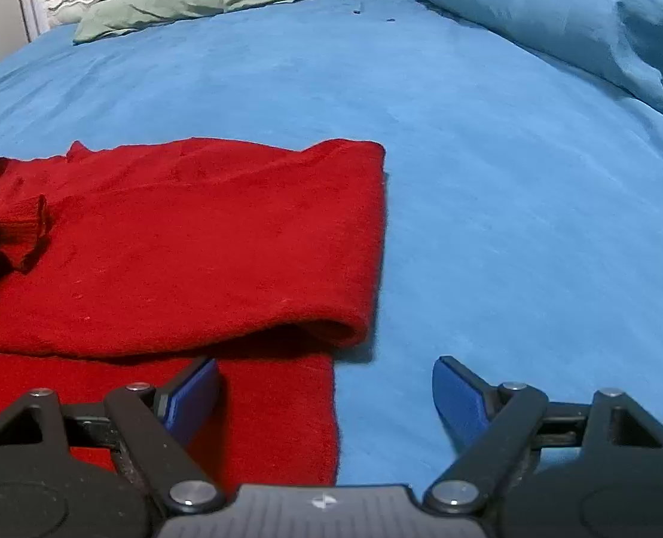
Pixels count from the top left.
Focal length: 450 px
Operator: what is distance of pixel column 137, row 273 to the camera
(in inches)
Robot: 7.3in
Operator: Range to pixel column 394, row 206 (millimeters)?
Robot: 234mm
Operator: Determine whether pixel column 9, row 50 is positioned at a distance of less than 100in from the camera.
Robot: yes
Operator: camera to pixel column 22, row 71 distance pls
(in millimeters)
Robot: 782mm
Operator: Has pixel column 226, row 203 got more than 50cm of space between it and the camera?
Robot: no
